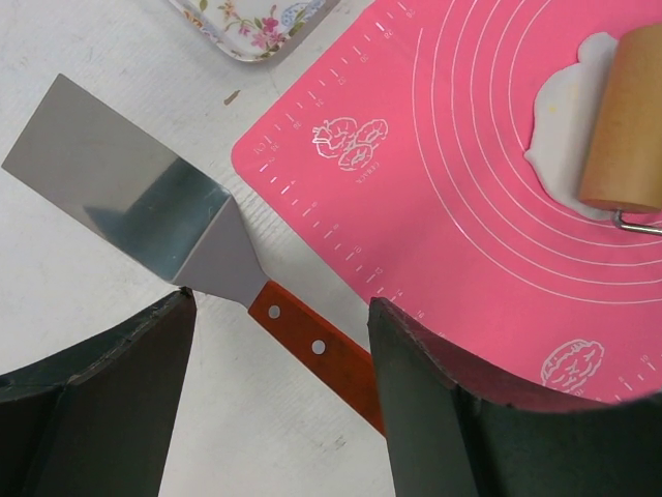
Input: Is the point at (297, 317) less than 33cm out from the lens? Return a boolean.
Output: True
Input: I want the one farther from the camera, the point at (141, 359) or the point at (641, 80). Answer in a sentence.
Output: Of the point at (141, 359) and the point at (641, 80), the more distant from the viewpoint is the point at (641, 80).
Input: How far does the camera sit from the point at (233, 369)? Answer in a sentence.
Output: The point at (233, 369) is at a depth of 28.5cm.
